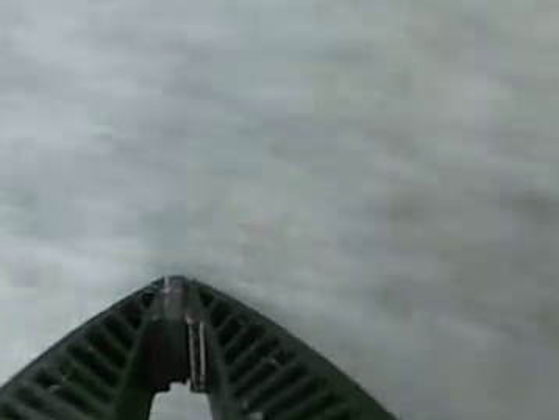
**Question:** Depth to pixel (502, 323), please.
**Answer:** 5.4 in

**Question:** Work out how far pixel (392, 366) is from the camera's viewpoint.
**Answer:** 5.4 in

**Question:** depth from camera for pixel (149, 278)
**Answer:** 4.9 in

**Question:** How much distance separates the camera from pixel (526, 141)?
**Answer:** 5.0 in

**Question:** I want to know how far pixel (469, 32) is from pixel (150, 211).
**Answer:** 2.4 in

**Question:** Distance of pixel (97, 21) from the lens?
**Answer:** 4.4 in

